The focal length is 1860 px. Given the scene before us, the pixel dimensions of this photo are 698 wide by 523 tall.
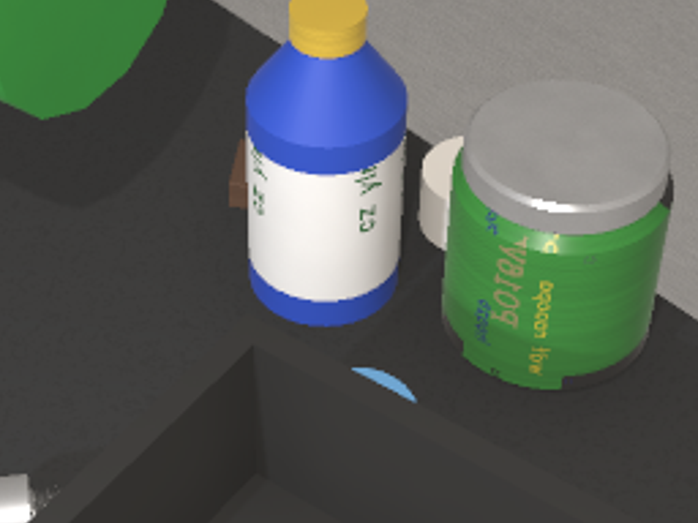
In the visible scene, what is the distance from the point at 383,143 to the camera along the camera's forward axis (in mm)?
725

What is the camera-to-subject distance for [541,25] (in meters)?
2.19

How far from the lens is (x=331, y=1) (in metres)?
0.71

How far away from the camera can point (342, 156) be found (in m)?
0.72

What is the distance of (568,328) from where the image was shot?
72.8 centimetres

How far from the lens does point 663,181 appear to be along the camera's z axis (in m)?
0.71

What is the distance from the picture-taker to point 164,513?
0.67 metres

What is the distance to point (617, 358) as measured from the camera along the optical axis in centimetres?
75.2
